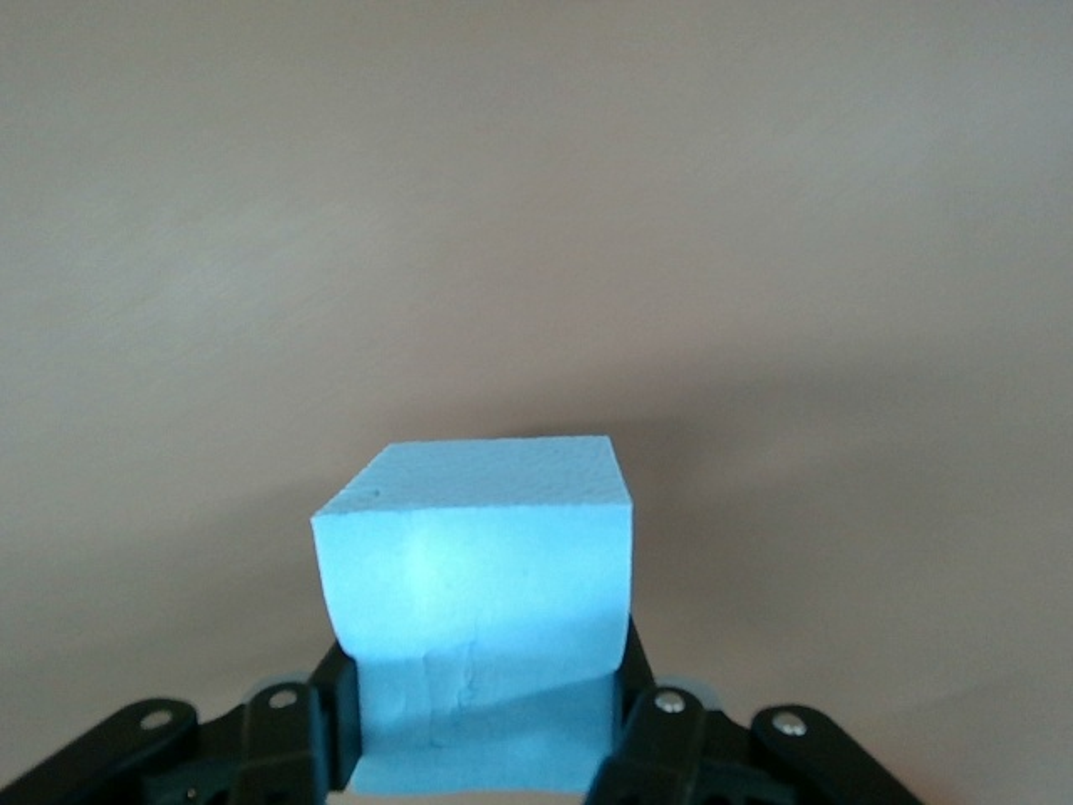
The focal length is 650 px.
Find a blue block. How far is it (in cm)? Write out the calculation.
Pixel: (475, 557)
Opposite edges: (330, 616), (627, 613)
Size in the image = sqrt((627 - 330)**2 + (616 - 613)**2) = 297 px
True size ~ 5.6 cm
Distance from the camera = focal length * true size / size in the image = 650 * 5.6 / 297 = 12.3 cm
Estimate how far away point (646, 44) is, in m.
0.25
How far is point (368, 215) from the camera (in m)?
0.24
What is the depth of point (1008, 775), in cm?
29.9
